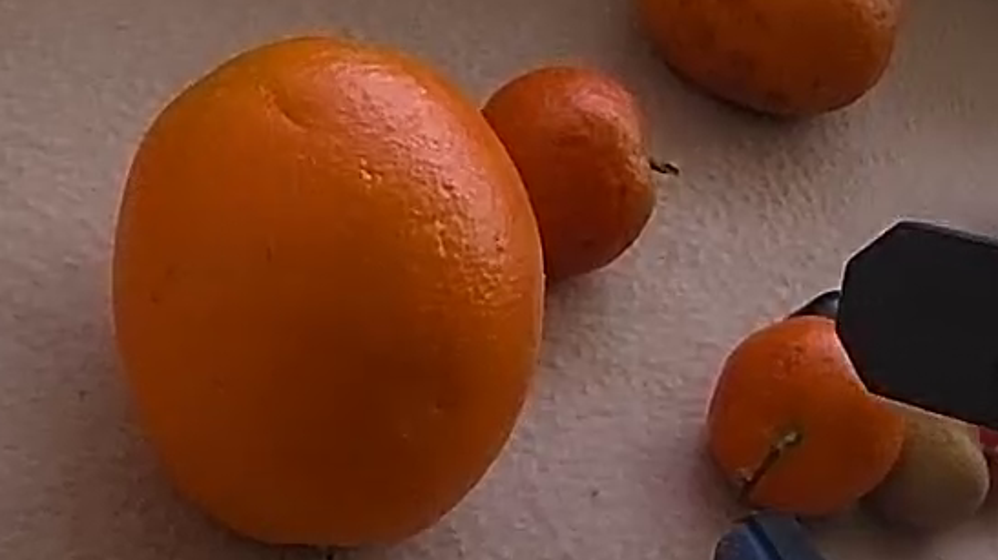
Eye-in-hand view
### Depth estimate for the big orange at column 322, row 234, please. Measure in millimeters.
About 141mm from the camera.

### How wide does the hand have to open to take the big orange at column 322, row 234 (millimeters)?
Maybe 60mm.

